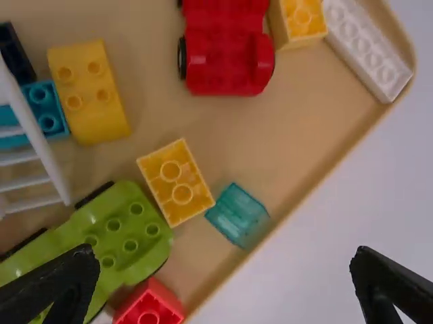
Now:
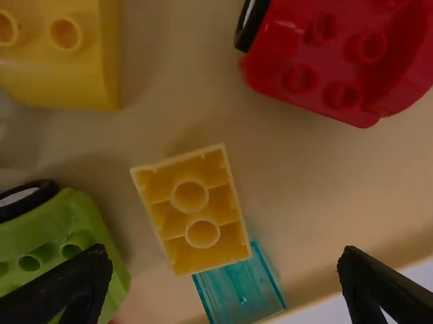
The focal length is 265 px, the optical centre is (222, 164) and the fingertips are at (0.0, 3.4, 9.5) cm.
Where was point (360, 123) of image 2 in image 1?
[254, 93]
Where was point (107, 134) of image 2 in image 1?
[129, 149]
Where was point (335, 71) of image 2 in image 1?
[230, 72]
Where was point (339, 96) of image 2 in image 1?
[238, 82]
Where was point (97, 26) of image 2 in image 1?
[114, 87]
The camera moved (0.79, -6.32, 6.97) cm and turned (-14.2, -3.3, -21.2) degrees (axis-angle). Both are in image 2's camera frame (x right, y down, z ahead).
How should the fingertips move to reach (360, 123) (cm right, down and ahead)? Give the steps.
Same point in image 1: (254, 93)
Lens distortion: small
With the camera's turn undone = (254, 93) rotated by (14.2, 3.3, 21.2) degrees = (312, 38)
Disparity in y = 38 - 123 = -85 px
Pixels from centre = 38 - 164 = -126 px
Depth = (focal length * move down - pixels from centre * move ahead) / disparity = (265 * (-6.32) - (-126) * 6.97) / (-85) = (-1674.8 - (-878.22)) / (-85) = -796.58 / (-85) = 9.4 cm
Right of the camera = (x - centre x) * depth / focal length = (360 - 222) * 9.4 / 265 = 4.9 cm
Down from the camera = (y - centre y) * depth / focal length = (123 - 164) * 9.4 / 265 = -1.5 cm
Offset = (right, down, depth) - fingertips = (4.9, -1.5, 9.4) - (0.0, 3.4, 9.5) = (4.9, -4.9, -0.1) cm
Would the fingertips close on that exact spot? no
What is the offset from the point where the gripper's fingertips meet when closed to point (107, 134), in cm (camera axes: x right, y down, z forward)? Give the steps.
Same point in image 1: (129, 149)
Lens distortion: small
With the camera's turn undone = (129, 149) rotated by (14.2, 3.3, 21.2) degrees = (165, 51)
Disparity in y = 51 - 134 = -83 px
Pixels from centre = 51 - 164 = -113 px
Depth = (focal length * move down - pixels from centre * move ahead) / disparity = (265 * (-6.32) - (-113) * 6.97) / (-83) = (-1674.8 - (-787.61)) / (-83) = -887.19 / (-83) = 10.7 cm
Right of the camera = (x - centre x) * depth / focal length = (107 - 222) * 10.7 / 265 = -4.6 cm
Down from the camera = (y - centre y) * depth / focal length = (134 - 164) * 10.7 / 265 = -1.2 cm
Offset = (right, down, depth) - fingertips = (-4.6, -1.2, 10.7) - (0.0, 3.4, 9.5) = (-4.6, -4.6, 1.2) cm
Would the fingertips close on that exact spot? no
